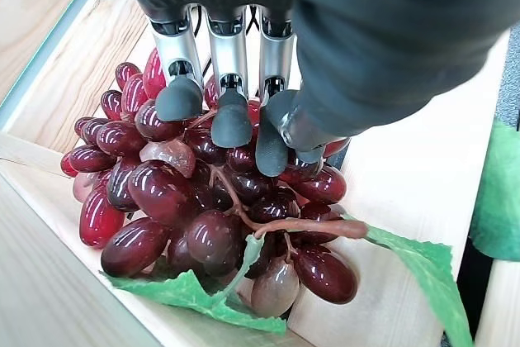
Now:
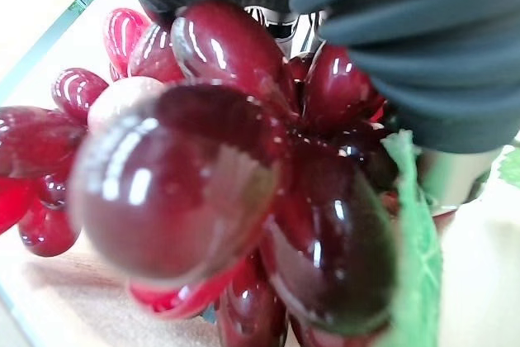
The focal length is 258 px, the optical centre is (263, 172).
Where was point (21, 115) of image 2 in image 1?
[67, 159]
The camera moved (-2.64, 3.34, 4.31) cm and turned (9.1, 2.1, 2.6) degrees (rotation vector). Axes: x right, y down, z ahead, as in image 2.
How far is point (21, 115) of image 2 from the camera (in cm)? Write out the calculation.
Match in image 1: (67, 159)
Lens distortion: small
Corrected for the turn = (67, 159) rotated by (-9.1, -2.1, -2.6) degrees = (51, 210)
Parallax in y = 210 - 115 = 95 px
Pixels from centre = 210 - 172 = 38 px
Depth = (focal length * move down - pixels from centre * move ahead) / parallax = (258 * 3.34 - 38 * 4.31) / 95 = (861.72 - 163.78) / 95 = 697.94 / 95 = 7.3 cm
